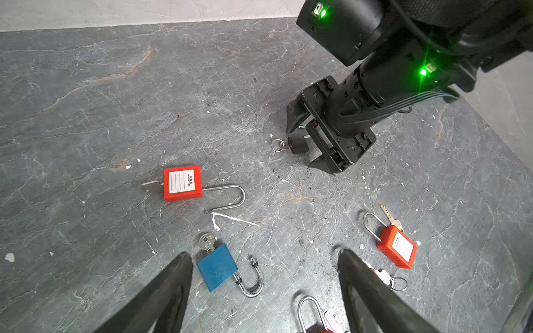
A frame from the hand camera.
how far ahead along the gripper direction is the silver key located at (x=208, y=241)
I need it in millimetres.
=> 106mm.
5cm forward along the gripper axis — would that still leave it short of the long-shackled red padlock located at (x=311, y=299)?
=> Yes.
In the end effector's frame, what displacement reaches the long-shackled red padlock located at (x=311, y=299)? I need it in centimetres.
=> Right: 6.0cm, down: 16.9cm, forward: 7.5cm.
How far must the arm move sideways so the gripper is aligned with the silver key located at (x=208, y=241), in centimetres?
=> Left: 7.0cm.
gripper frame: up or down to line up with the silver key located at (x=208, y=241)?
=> Down.
